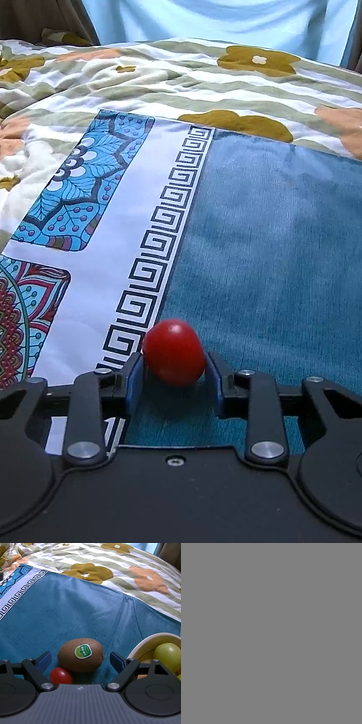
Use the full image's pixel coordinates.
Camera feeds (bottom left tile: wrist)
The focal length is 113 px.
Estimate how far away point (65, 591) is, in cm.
24.8
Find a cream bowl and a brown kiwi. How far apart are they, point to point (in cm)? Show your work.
Cream bowl: pixel (146, 639), depth ≈ 15.1 cm
Brown kiwi: pixel (80, 655), depth ≈ 14.1 cm
Offset across the image ≈ 10.3 cm
Depth offset = 15.1 - 14.1 = 1.0 cm
Straight-line distance = √(offset across the image² + depth offset²) = √(10.3² + 1.0²) = 10.3 cm
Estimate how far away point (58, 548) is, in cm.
75.7
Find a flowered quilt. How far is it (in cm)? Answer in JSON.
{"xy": [108, 563], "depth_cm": 62.4}
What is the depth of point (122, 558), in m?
0.677
